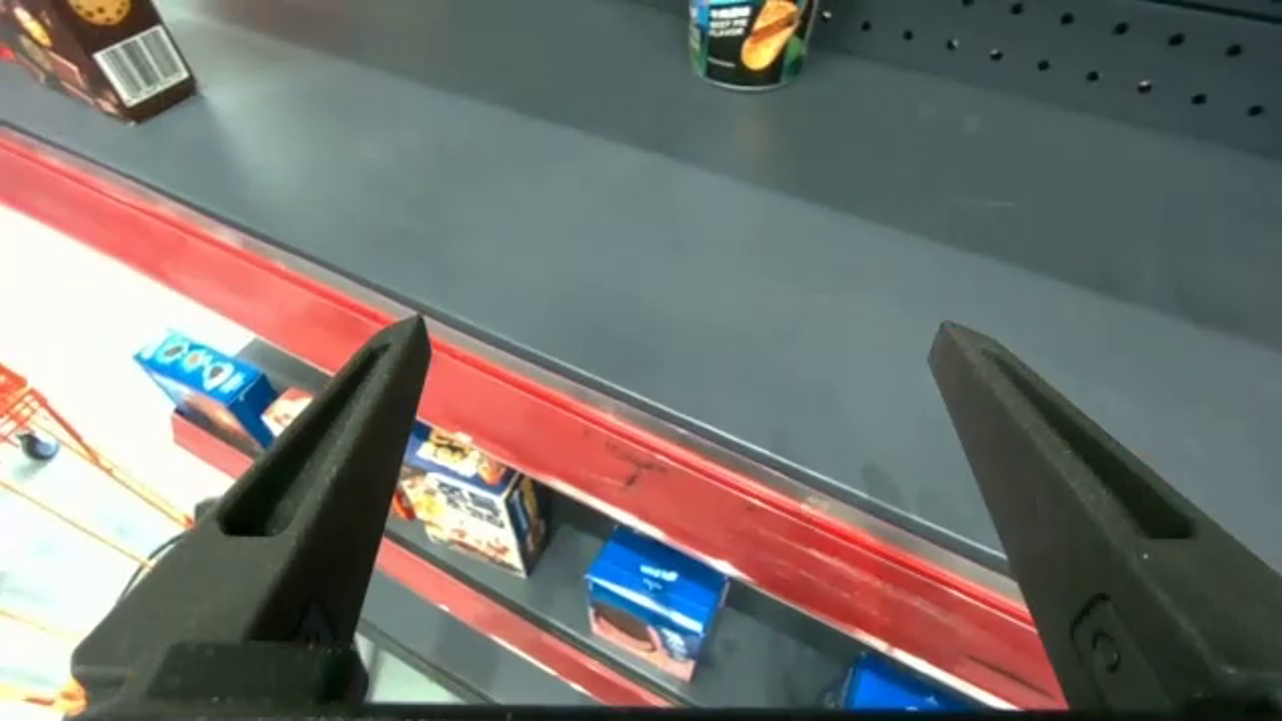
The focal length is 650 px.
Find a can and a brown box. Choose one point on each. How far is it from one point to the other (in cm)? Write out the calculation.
Can: at (750, 33), depth ~ 37.7 cm
Brown box: at (95, 49), depth ~ 33.5 cm
Difference across the image ~ 34.8 cm
Depth difference = 37.7 - 33.5 = 4.2 cm
Total distance = sqrt(difference across the image**2 + depth difference**2) = sqrt(34.8**2 + 4.2**2) = 35.1 cm
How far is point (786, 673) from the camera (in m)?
0.535
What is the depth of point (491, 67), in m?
0.413
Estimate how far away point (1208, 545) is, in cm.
7.5
